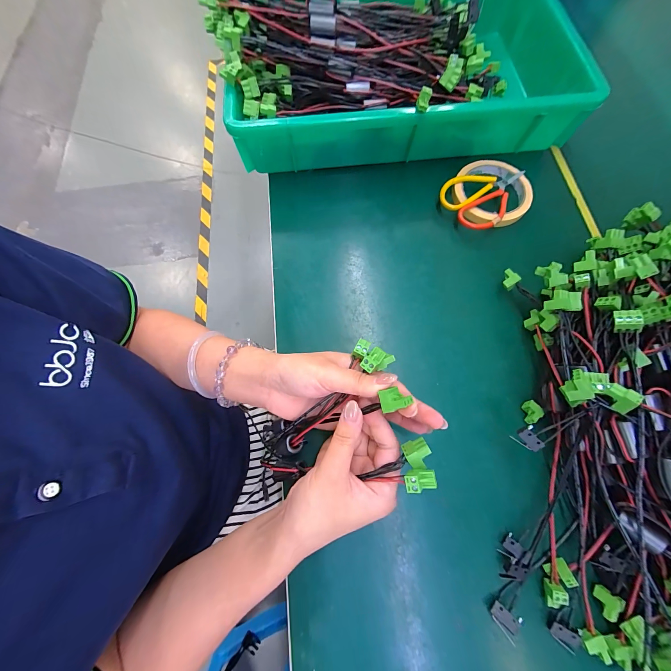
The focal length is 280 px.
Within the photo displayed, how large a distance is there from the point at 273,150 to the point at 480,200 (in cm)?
26.1

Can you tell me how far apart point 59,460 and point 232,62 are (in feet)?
1.372

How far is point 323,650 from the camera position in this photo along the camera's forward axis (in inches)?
8.99

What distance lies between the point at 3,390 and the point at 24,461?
4.3 cm

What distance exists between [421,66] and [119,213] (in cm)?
160.3

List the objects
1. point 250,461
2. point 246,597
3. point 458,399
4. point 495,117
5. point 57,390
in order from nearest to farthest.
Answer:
point 57,390, point 246,597, point 458,399, point 495,117, point 250,461

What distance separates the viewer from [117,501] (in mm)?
206

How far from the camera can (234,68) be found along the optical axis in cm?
32.6

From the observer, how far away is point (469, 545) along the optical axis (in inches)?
9.83

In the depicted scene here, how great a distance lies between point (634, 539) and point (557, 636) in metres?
0.097

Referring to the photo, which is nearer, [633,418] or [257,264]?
[633,418]

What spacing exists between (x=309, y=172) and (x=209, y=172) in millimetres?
1470

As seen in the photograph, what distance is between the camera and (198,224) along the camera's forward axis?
55.29 inches

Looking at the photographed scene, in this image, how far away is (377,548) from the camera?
24.9 cm

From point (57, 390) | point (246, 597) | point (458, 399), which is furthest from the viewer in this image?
point (458, 399)

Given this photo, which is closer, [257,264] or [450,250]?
[450,250]

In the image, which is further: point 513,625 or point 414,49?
point 414,49

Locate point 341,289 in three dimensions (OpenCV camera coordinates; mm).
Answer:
(7, -54, 330)

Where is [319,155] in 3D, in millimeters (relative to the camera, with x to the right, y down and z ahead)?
(-20, -231, 364)

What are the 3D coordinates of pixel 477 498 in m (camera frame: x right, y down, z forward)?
(0.131, 0.151, 0.263)

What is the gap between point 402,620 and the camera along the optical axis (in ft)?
0.763

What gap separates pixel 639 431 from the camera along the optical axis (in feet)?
0.681

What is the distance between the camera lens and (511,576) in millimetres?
233
